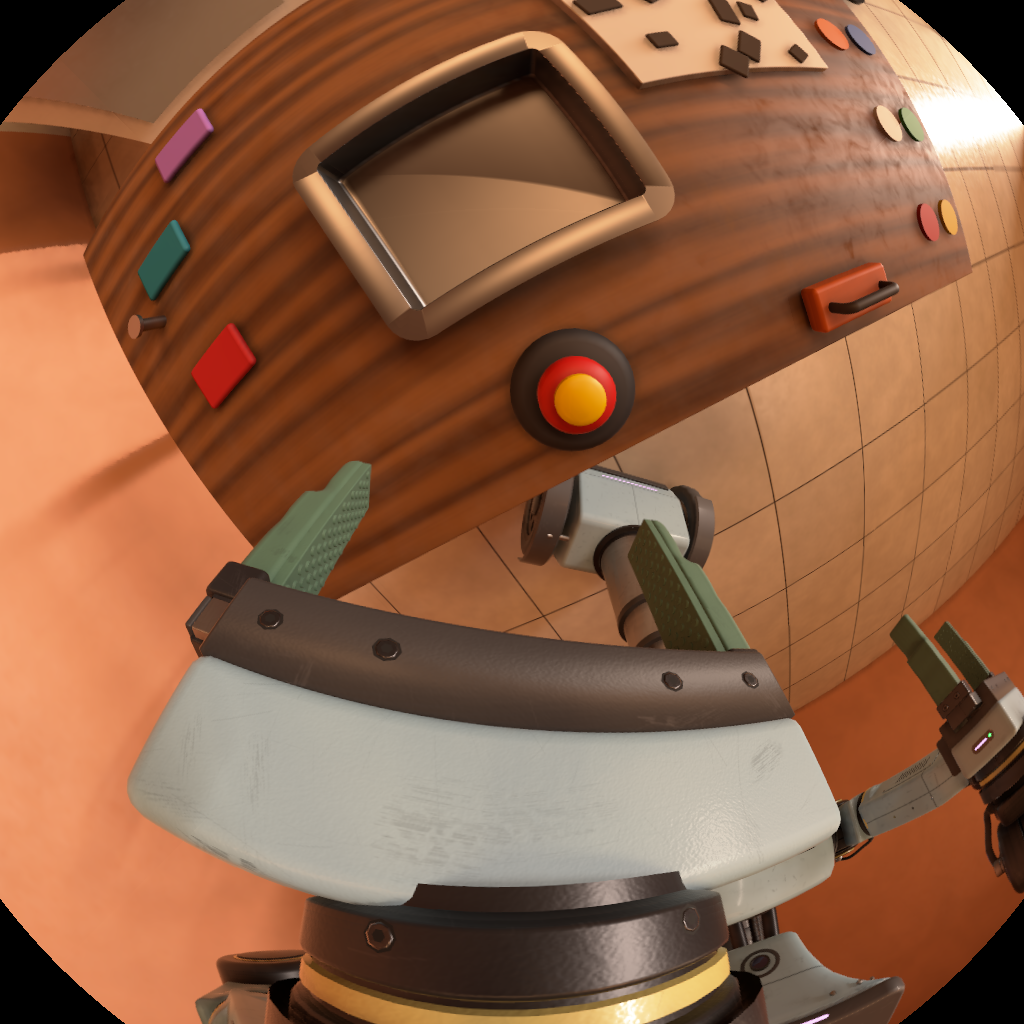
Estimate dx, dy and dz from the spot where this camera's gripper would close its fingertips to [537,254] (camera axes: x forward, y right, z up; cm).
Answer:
(9.7, 2.1, 19.7)

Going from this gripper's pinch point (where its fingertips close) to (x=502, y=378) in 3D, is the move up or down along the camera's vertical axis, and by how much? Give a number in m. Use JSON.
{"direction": "up", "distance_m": 0.125}

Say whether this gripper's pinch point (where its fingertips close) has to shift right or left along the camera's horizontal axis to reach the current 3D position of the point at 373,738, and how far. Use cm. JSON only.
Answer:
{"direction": "left", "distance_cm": 1.6}

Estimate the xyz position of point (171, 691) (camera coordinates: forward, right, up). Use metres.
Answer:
(0.739, -1.007, -0.531)

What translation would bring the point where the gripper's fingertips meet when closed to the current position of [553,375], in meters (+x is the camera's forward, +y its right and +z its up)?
(0.160, 0.037, 0.116)

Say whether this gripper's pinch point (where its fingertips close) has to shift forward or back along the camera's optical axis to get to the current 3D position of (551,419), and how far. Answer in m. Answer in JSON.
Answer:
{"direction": "forward", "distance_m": 0.179}

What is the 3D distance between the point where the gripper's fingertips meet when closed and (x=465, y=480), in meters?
0.250

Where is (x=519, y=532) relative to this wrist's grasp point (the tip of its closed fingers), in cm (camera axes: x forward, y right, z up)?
(126.7, 2.9, -7.5)

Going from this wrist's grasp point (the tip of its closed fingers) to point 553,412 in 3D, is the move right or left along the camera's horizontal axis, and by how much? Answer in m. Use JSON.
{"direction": "right", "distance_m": 0.038}

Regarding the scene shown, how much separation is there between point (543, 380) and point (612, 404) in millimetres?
64

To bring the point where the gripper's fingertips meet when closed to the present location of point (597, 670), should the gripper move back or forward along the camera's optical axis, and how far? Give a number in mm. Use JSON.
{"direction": "back", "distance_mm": 91}

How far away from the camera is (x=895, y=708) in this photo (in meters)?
1.582

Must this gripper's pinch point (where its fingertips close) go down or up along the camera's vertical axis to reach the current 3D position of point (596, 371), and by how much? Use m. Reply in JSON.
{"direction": "up", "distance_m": 0.120}

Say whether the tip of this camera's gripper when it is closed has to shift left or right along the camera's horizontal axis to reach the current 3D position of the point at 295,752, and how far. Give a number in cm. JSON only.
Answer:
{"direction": "left", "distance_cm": 2.5}

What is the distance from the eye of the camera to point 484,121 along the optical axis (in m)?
0.220

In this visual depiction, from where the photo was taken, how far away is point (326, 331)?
1.051 feet

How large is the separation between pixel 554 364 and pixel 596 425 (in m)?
0.066

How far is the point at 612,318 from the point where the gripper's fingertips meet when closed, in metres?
0.259

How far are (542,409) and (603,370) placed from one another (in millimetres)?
64

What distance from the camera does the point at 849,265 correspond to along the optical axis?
255 mm
